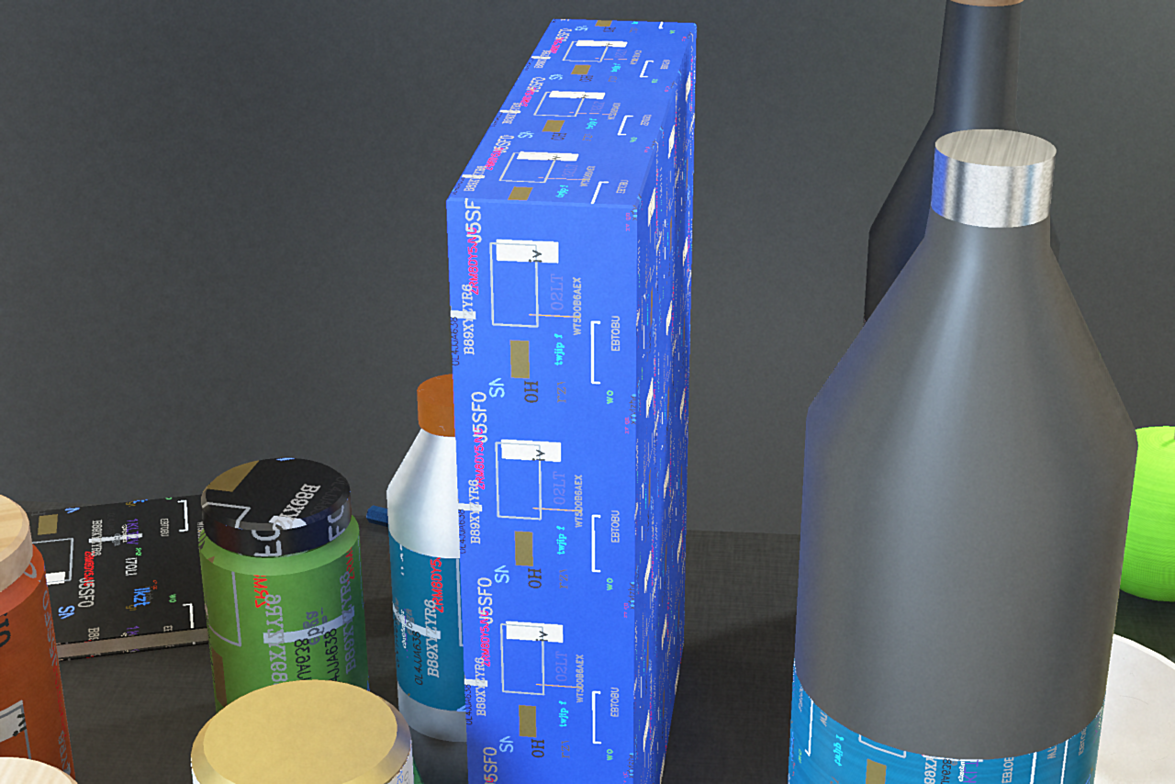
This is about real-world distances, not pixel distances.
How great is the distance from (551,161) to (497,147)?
0.02 meters

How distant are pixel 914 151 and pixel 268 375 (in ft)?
2.05

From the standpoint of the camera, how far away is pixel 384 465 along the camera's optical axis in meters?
1.30

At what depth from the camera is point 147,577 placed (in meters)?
0.88

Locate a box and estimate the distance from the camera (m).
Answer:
(576, 406), 0.577 m

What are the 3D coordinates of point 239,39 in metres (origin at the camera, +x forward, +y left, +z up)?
(1.182, 0.213, 0.216)

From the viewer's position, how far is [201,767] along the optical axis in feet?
1.87

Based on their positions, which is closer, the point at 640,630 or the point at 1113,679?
the point at 640,630

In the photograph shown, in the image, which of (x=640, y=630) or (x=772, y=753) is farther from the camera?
(x=772, y=753)

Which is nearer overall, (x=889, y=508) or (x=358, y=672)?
(x=889, y=508)

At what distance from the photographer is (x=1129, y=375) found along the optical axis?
122.1 centimetres

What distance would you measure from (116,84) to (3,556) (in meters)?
0.58

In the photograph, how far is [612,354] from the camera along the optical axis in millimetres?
568

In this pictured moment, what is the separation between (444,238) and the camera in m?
1.23

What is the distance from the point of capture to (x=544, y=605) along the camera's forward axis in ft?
2.00

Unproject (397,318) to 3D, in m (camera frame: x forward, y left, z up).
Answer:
(1.253, 0.123, 0.048)

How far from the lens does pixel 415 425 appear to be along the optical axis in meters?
1.28

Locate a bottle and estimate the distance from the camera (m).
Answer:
(964, 506), 0.482 m

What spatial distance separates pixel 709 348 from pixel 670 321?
559 millimetres
